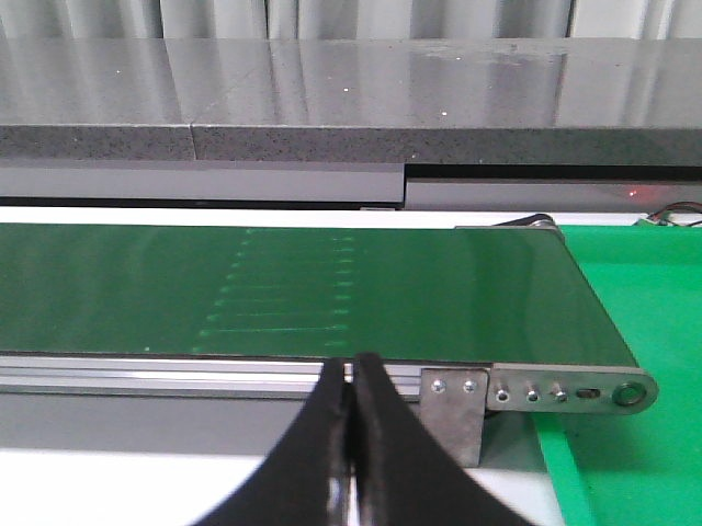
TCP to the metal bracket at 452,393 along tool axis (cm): 13.7
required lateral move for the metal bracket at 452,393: right
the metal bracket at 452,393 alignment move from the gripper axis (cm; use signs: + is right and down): 5.0, 9.6
